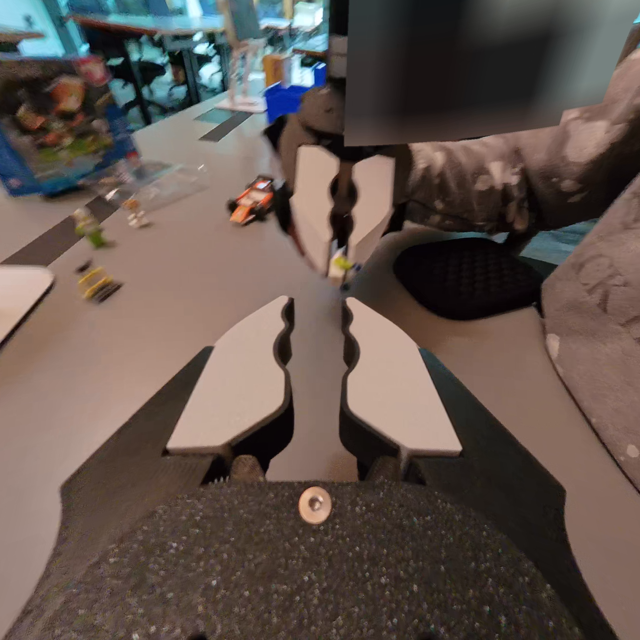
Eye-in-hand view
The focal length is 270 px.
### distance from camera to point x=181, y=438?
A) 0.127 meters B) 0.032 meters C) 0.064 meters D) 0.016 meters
C

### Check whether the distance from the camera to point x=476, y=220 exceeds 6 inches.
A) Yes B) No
A

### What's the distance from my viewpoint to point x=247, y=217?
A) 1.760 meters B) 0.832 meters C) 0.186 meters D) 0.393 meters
D

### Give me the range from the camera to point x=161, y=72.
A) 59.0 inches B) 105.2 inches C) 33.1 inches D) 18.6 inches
B

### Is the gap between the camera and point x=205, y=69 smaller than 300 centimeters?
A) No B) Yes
A

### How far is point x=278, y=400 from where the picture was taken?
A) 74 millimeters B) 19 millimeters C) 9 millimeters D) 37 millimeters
A

